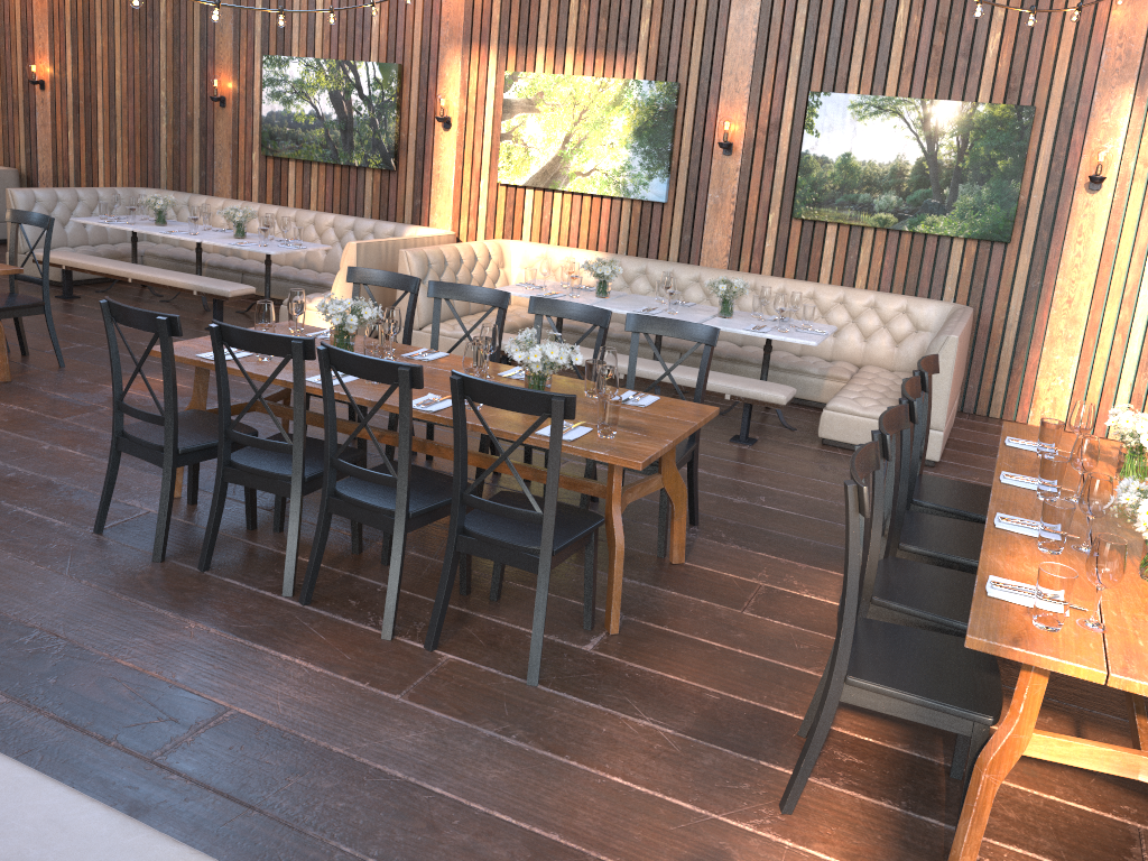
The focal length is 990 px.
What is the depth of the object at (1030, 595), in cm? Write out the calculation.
Edge pixels: (986, 586), (1088, 610)
Physical size ≈ 28.6 cm
Size in the image = √((1088 − 986)² + (610 − 586)²) = 105 px
Distance from the camera = focal length × physical size ÷ size in the image = 990 × 28.6 ÷ 105 = 269.7 cm
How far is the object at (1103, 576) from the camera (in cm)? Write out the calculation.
Edge pixels: (1113, 534), (1090, 628)
Physical size ≈ 24.8 cm
Size in the image = √((1113 − 1090)² + (628 − 534)²) = 97 px
Distance from the camera = focal length × physical size ÷ size in the image = 990 × 24.8 ÷ 97 = 253.1 cm
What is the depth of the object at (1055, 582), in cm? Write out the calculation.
Edge pixels: (1060, 562), (1040, 628)
Physical size ≈ 17.5 cm
Size in the image = √((1060 − 1040)² + (628 − 562)²) = 69 px
Distance from the camera = focal length × physical size ÷ size in the image = 990 × 17.5 ÷ 69 = 251.1 cm
